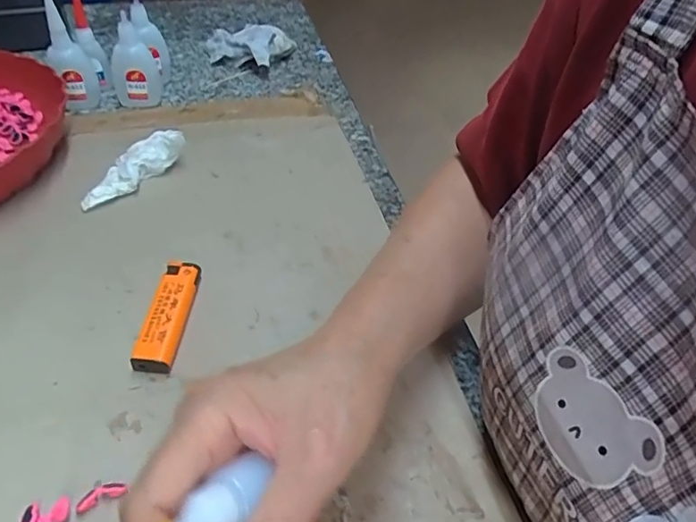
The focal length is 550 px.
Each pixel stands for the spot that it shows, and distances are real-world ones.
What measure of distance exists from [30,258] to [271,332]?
7.30 inches

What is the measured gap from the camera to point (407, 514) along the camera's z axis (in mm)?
271

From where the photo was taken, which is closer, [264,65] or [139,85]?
[139,85]

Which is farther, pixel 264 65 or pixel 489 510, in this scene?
pixel 264 65

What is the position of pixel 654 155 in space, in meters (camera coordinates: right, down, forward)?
(0.105, -0.036, 0.195)

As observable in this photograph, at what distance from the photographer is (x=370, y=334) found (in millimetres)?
239

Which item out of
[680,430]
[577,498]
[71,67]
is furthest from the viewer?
[71,67]

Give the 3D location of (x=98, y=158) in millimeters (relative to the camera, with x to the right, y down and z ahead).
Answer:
(-223, -91, 478)

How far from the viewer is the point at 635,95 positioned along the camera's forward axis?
8.19 inches

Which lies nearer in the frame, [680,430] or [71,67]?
[680,430]

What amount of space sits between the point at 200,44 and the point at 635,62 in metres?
0.593

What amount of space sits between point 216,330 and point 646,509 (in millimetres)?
237

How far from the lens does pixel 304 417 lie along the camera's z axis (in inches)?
8.06

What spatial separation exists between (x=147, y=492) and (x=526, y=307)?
0.544 feet

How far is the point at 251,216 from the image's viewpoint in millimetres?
421

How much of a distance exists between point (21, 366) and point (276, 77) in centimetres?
42.8

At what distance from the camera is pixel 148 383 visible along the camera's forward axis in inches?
12.32

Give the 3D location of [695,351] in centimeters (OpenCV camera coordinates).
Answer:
(10.7, 2.8, 17.7)

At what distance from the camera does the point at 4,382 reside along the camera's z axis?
30.8cm

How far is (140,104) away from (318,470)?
1.556 feet

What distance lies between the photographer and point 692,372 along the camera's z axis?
177 millimetres

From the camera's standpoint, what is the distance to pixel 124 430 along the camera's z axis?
0.952 ft

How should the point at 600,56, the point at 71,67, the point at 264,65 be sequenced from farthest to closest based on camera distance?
the point at 264,65, the point at 71,67, the point at 600,56
